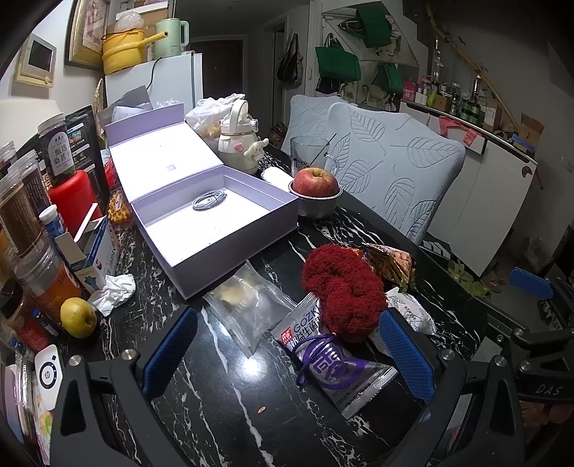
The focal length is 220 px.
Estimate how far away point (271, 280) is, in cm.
29.0
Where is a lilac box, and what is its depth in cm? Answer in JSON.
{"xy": [164, 164], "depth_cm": 39.9}
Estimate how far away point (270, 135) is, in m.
2.56
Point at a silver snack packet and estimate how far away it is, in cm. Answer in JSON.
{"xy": [351, 382], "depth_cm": 15.8}
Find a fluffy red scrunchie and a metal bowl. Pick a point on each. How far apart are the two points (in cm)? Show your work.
Fluffy red scrunchie: pixel (349, 291), depth ~ 19.5 cm
Metal bowl: pixel (314, 208), depth ~ 36.8 cm
Offset across the image ~ 10.3 cm
Depth offset = 36.8 - 19.5 = 17.3 cm
Total distance = sqrt(offset across the image**2 + depth offset**2) = sqrt(10.3**2 + 17.3**2) = 20.1 cm
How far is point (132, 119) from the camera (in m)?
0.38
